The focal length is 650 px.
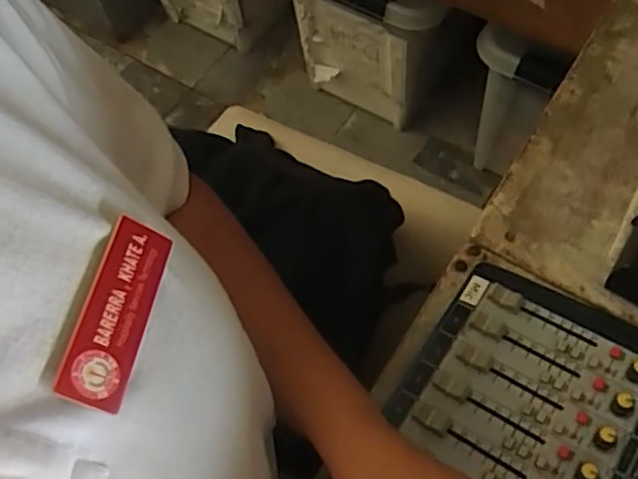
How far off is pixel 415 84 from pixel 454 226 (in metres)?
0.704

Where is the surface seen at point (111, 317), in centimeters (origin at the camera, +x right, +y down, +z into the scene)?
(-6.8, 2.6, 21.2)

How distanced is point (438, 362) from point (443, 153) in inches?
47.63

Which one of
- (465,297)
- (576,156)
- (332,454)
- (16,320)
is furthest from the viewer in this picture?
(576,156)

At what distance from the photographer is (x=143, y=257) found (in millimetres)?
229

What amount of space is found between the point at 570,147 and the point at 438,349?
9.29 inches

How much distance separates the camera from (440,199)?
0.911 metres

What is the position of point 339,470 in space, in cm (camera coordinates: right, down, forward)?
(0.9, 10.7, 30.0)

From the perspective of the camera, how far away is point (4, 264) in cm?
19.6

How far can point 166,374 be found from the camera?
0.721 feet

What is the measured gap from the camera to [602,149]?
1.822ft

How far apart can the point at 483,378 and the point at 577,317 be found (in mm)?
79

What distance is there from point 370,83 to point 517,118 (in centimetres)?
39.7

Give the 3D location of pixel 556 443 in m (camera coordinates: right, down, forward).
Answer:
(0.145, 0.125, 0.394)

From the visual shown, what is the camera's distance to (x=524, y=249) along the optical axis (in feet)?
1.686

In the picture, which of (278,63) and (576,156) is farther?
(278,63)

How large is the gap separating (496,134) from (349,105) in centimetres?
43.5

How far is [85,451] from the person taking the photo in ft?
0.634

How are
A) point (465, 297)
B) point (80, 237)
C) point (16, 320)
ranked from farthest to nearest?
1. point (465, 297)
2. point (80, 237)
3. point (16, 320)

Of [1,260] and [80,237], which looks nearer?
[1,260]

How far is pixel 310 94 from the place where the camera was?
1685 mm

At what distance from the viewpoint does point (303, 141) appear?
98.1 centimetres

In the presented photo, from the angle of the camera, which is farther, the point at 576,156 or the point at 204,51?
the point at 204,51
